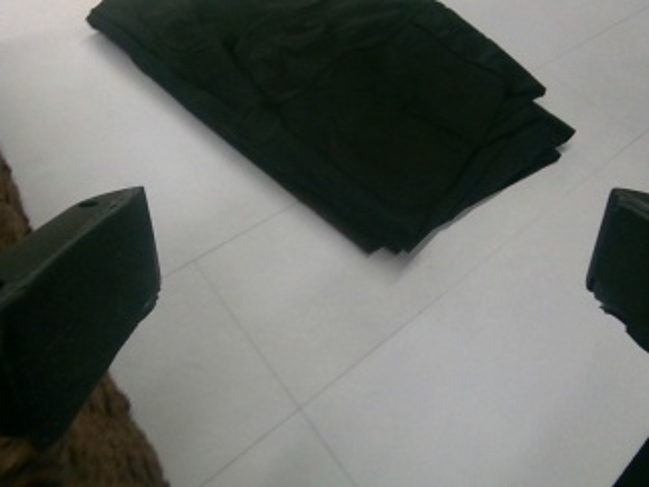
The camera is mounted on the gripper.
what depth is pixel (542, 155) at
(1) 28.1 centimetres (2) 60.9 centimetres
(1)
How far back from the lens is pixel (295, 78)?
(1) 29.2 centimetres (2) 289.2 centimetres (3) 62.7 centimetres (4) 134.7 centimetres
(1)
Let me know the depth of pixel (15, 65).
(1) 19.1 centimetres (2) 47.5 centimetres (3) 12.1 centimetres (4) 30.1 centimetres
(4)
